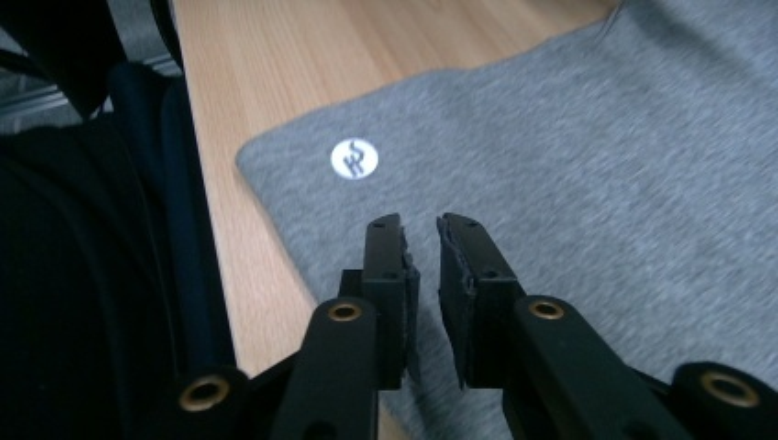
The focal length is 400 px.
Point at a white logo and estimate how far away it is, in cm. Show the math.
Location: (355, 158)
Endpoints: (331, 158), (378, 158)
Size in pixels = 378 - 331 = 47 px
Physical size ≈ 2.4 cm
Distance from the camera = focal length * physical size / size in pixels = 400 * 2.4 / 47 = 20.4 cm
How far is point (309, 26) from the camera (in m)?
0.264
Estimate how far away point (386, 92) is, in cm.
22.6
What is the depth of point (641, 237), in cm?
18.7
